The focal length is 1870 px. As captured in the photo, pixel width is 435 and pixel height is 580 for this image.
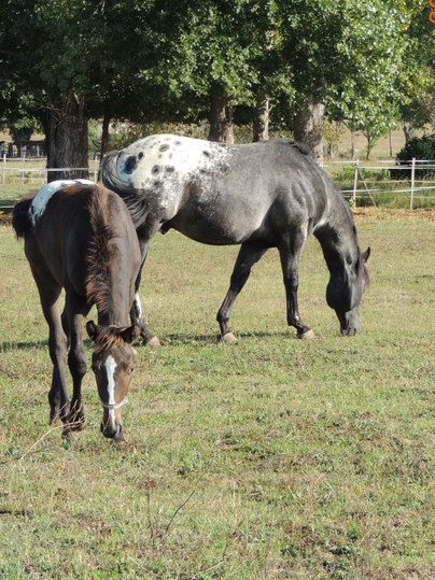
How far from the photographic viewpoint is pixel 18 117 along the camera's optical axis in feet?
189

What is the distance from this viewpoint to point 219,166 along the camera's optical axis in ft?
66.0

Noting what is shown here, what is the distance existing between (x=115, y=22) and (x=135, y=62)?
264 centimetres

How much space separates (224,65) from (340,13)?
117 inches

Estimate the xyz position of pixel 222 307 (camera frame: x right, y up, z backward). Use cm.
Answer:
(5, -19, -2082)

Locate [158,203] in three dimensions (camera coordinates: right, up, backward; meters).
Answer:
(-0.61, 0.90, -19.43)

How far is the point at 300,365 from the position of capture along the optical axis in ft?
59.6

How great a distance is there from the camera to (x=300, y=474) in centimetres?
1178

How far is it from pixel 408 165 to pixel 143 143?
45551 mm

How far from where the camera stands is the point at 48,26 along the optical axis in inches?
1672

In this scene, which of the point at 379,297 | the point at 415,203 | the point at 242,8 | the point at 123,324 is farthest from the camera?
the point at 415,203

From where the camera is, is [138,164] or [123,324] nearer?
[123,324]

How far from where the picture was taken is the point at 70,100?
50.3m

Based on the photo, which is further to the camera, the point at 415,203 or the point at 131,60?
the point at 415,203

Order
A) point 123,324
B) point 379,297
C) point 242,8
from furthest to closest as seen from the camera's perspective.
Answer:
point 242,8 → point 379,297 → point 123,324

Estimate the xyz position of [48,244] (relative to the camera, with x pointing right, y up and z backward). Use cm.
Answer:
(-127, 34, -1409)

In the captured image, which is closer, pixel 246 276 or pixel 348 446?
pixel 348 446

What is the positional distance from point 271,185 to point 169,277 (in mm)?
9458

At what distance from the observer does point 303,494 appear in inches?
432

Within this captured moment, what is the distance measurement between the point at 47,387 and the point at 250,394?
5.71ft

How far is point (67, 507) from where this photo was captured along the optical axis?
1051 cm

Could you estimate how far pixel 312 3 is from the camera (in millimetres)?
42470

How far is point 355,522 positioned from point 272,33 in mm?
38875
